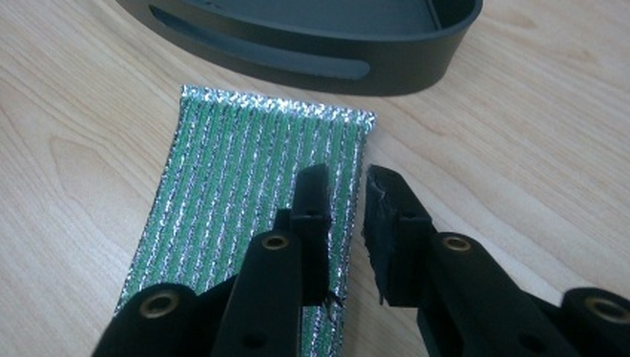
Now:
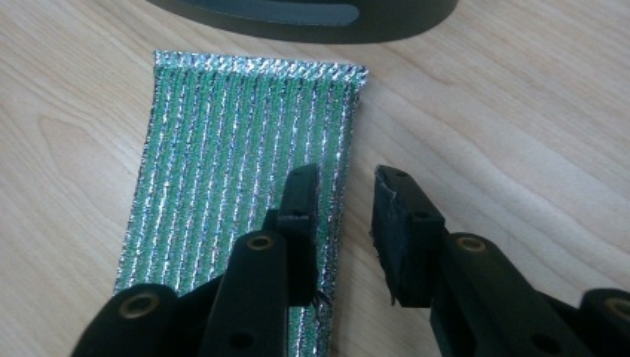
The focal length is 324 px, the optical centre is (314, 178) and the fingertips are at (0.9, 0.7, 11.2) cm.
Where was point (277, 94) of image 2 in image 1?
[296, 130]
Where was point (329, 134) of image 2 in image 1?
[343, 167]
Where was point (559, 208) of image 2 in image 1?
[539, 246]
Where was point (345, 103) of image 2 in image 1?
[357, 141]
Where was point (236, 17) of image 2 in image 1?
[260, 64]
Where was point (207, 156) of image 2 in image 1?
[226, 181]
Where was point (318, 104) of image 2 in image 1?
[333, 141]
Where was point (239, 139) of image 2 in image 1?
[259, 166]
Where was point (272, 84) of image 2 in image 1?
[292, 121]
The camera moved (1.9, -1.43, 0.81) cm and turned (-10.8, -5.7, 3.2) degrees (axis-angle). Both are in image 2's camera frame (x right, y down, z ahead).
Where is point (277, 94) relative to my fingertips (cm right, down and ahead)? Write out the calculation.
In image 1: (296, 130)
Lens distortion: small
With the camera's turn undone = (296, 130) rotated by (10.8, 5.7, -3.2) degrees = (324, 65)
Disparity in x = 324 − 277 = 47 px
Pixels from centre = 324 − 314 = 10 px
Depth = (focal length × move right − pixels from centre × move ahead) / disparity = (324 × 1.9 − 10 × 0.81) / 47 = (615.6 − 8.1) / 47 = 607.5 / 47 = 12.9 cm
Right of the camera = (x − centre x) × depth / focal length = (277 − 314) × 12.9 / 324 = -1.5 cm
Down from the camera = (y − centre y) × depth / focal length = (94 − 178) × 12.9 / 324 = -3.3 cm
From the fingertips = (right, down, depth) − fingertips = (-1.5, -3.3, 12.9) − (0.9, 0.7, 11.2) = (-2.4, -4.0, 1.7) cm
Would the fingertips close on that exact spot? no
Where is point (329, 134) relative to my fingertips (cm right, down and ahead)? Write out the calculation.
In image 1: (343, 167)
Lens distortion: small
With the camera's turn undone = (343, 167) rotated by (10.8, 5.7, -3.2) degrees = (375, 101)
Disparity in x = 375 − 329 = 46 px
Pixels from centre = 375 − 314 = 61 px
Depth = (focal length × move right − pixels from centre × move ahead) / disparity = (324 × 1.9 − 61 × 0.81) / 46 = (615.6 − 49.41) / 46 = 566.19 / 46 = 12.3 cm
Right of the camera = (x − centre x) × depth / focal length = (329 − 314) × 12.3 / 324 = 0.6 cm
Down from the camera = (y − centre y) × depth / focal length = (134 − 178) × 12.3 / 324 = -1.7 cm
From the fingertips = (right, down, depth) − fingertips = (0.6, -1.7, 12.3) − (0.9, 0.7, 11.2) = (-0.3, -2.4, 1.1) cm
Would the fingertips close on that exact spot? no
